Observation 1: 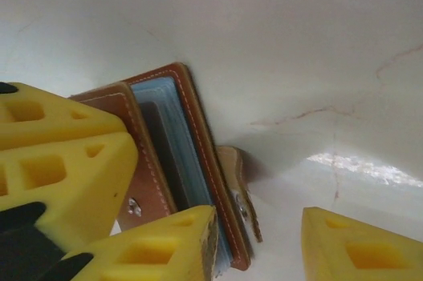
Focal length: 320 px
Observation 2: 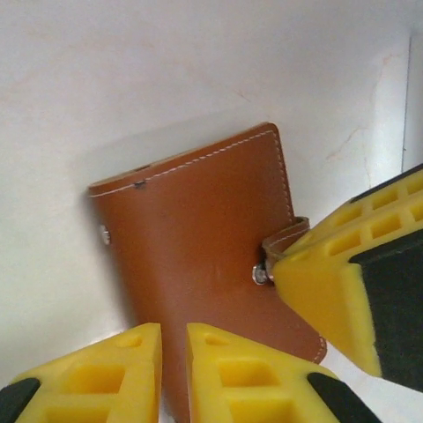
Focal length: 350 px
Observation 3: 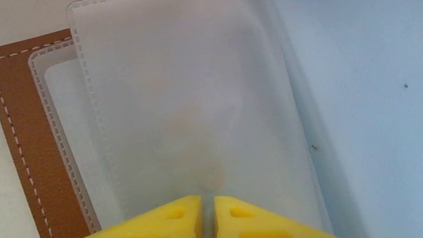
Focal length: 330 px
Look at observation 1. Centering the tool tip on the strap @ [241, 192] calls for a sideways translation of 8mm to the left.
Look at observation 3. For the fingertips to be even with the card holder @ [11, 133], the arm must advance 12mm.
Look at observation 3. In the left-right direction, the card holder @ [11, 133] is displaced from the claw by 58mm to the left.
